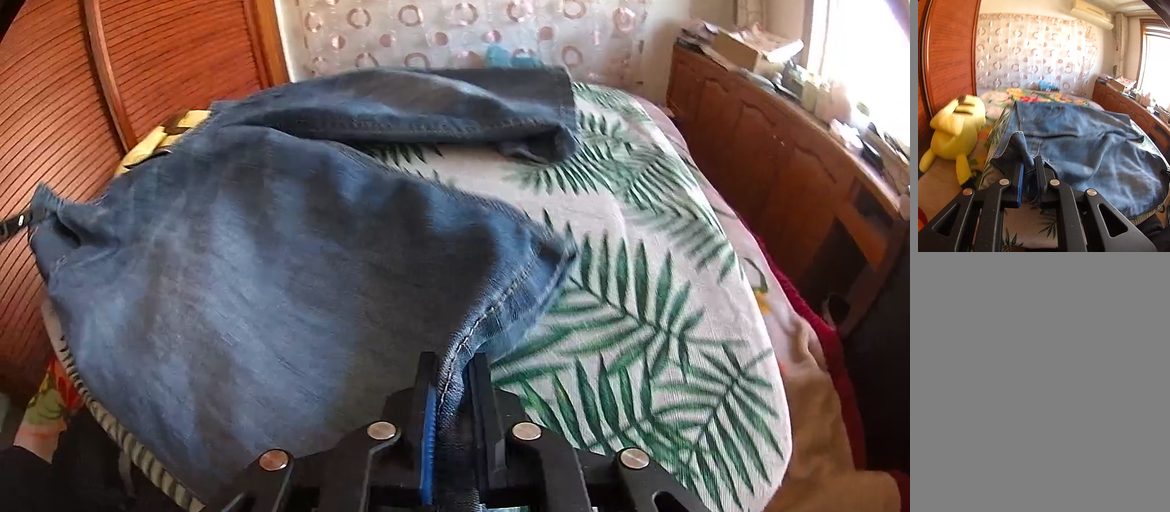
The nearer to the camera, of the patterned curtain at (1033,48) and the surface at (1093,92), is the patterned curtain at (1033,48).
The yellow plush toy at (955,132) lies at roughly 32.1 cm from the camera.
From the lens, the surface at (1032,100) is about 113.3 cm away.
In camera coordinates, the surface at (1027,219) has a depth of 12.9 cm.
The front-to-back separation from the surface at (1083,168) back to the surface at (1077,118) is 20.4 cm.
